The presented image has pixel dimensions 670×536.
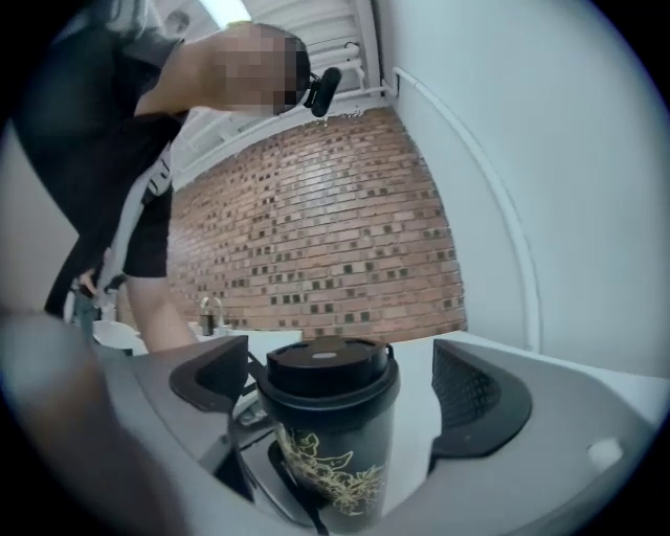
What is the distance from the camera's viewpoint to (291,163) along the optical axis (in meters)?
1.02

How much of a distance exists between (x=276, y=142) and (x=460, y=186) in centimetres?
141.7

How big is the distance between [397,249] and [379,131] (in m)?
0.92

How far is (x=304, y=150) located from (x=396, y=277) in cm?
111.4

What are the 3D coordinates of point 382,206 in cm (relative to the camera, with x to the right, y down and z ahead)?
(23.8, -31.5, 82.2)

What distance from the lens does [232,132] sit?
128.0cm

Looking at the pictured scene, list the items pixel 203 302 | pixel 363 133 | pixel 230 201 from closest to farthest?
pixel 203 302
pixel 363 133
pixel 230 201

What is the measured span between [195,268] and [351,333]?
4.244 feet

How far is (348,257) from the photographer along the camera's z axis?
80.2 cm

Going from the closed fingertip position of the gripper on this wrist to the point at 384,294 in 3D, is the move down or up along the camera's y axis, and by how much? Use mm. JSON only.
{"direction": "down", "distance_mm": 93}

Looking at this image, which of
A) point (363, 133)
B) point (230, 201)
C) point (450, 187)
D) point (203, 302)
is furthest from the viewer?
point (230, 201)

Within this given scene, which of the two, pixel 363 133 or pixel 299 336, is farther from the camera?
pixel 363 133

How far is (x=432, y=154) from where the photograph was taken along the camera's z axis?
2.335 ft

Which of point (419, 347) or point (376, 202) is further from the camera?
point (376, 202)

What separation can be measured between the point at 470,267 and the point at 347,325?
0.64 meters

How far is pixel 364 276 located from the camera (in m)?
0.77

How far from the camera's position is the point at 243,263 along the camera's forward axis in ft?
3.03

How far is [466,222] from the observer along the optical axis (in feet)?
1.92

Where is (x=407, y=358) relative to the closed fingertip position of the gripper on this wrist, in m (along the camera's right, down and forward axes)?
(0.238, 0.265, 0.357)

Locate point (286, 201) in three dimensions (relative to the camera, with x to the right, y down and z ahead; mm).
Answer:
(-339, -405, 953)

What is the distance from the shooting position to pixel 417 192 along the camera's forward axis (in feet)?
2.63

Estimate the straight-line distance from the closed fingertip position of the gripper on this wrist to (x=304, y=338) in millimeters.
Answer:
750

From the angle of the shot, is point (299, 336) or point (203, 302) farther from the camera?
point (203, 302)

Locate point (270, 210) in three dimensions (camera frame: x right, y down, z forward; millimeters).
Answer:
(-449, -351, 964)

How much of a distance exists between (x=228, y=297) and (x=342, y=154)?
3.994ft

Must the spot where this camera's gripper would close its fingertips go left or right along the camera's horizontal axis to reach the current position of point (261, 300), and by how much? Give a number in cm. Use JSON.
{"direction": "left", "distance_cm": 44.0}

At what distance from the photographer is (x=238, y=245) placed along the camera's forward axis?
964 millimetres
